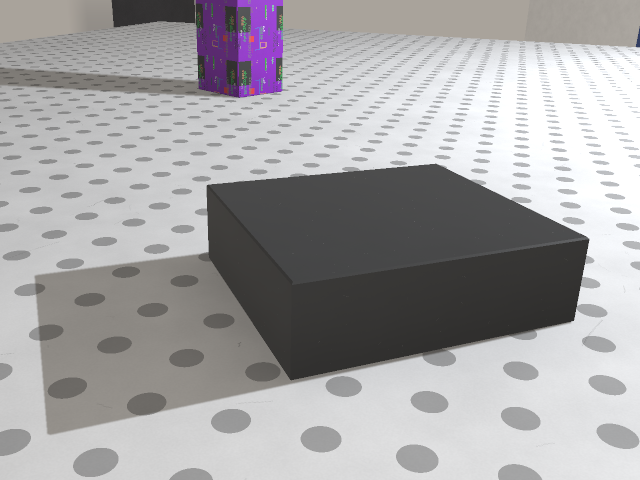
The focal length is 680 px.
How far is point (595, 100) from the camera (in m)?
0.836
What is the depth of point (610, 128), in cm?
68.6
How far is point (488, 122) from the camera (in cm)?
69.6
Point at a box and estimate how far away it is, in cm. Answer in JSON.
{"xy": [387, 264], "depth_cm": 25.5}
